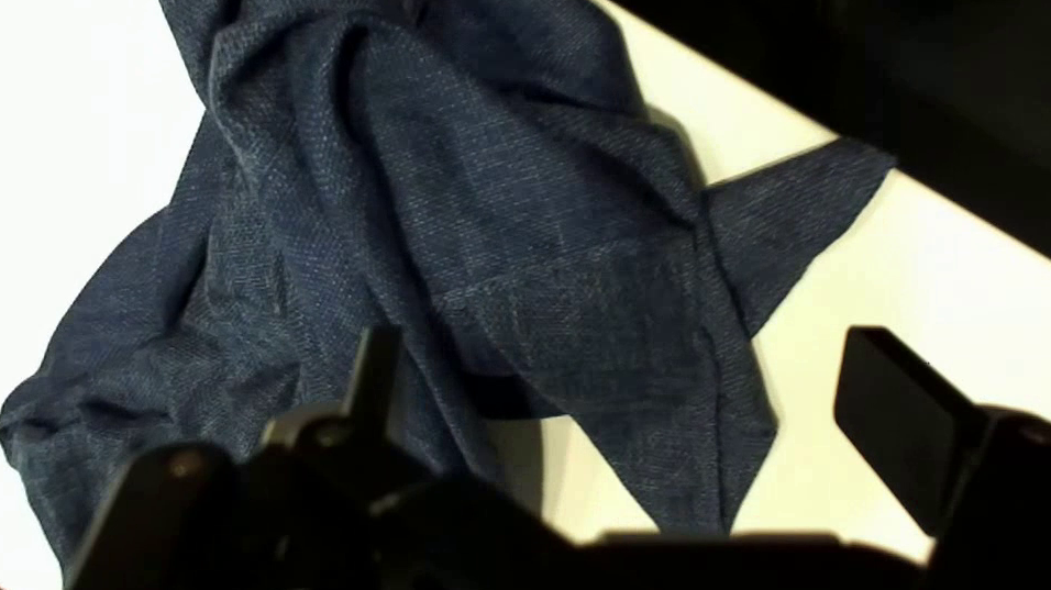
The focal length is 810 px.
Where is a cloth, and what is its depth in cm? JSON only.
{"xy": [527, 176], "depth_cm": 44.5}
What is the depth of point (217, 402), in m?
0.61
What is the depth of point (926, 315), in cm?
50.7
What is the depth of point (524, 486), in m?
0.61
